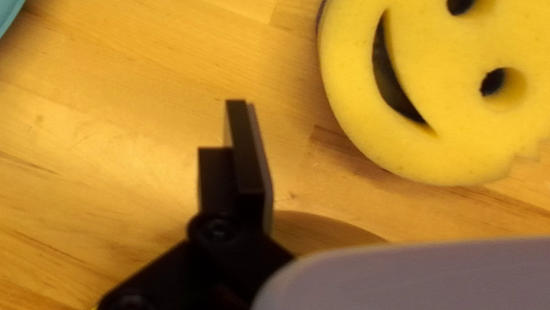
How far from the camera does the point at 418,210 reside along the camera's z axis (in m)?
0.282

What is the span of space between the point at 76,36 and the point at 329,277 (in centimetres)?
21.7

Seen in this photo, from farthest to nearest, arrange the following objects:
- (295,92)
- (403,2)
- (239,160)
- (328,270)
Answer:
1. (295,92)
2. (403,2)
3. (239,160)
4. (328,270)

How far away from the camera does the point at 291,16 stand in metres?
0.254

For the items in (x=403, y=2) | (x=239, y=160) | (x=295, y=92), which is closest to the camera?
(x=239, y=160)

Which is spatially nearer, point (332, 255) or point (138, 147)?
point (332, 255)

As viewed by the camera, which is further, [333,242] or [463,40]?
[333,242]

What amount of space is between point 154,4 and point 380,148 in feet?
0.384

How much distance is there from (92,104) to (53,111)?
20 mm

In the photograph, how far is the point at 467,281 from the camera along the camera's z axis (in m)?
0.079

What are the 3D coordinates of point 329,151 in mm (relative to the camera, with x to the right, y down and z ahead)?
(24, -2, 273)

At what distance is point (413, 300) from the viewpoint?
0.248 feet

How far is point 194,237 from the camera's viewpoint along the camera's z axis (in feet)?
0.331

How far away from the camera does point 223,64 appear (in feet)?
0.855

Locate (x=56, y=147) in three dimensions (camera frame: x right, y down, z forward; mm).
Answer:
(-109, -4, 272)

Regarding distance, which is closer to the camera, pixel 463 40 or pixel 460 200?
pixel 463 40

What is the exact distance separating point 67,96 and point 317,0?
12.6cm

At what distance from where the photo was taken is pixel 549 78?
22.3 cm

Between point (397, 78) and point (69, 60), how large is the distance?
5.84 inches

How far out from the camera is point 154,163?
275 millimetres

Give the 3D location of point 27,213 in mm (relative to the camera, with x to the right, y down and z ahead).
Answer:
(-129, 31, 283)

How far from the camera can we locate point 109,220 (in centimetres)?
28.4
